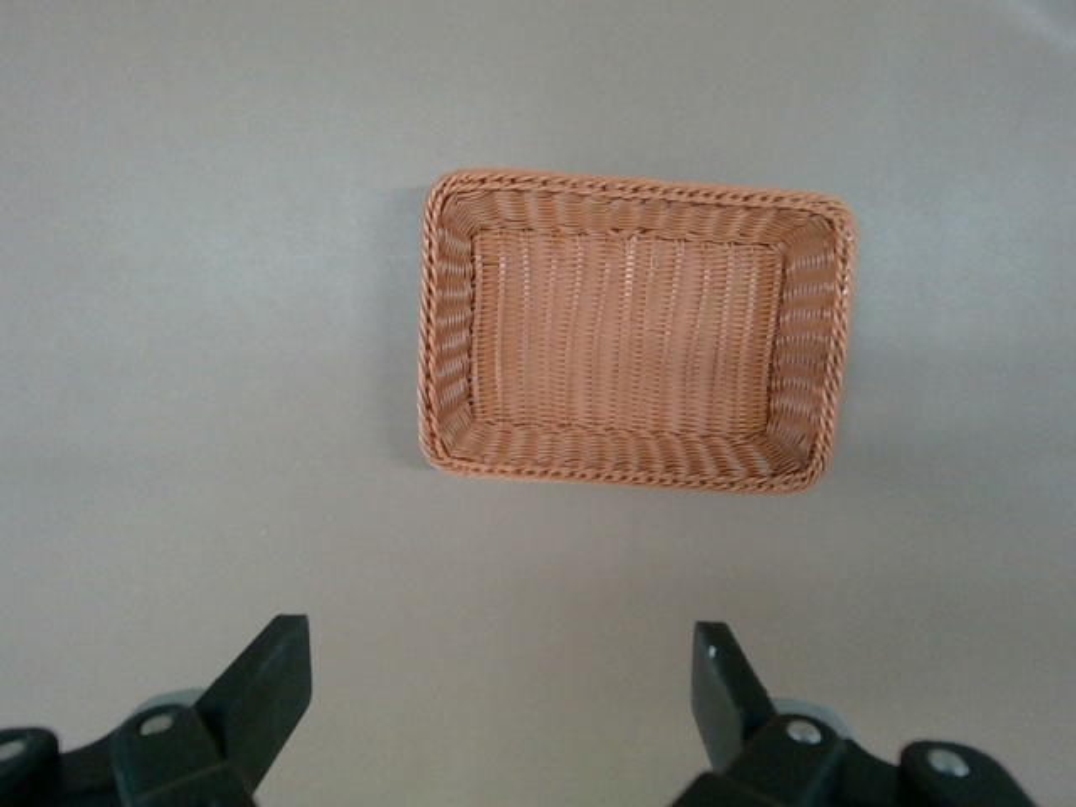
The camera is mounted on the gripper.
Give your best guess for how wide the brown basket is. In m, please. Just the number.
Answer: 0.243
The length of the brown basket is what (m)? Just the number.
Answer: 0.343
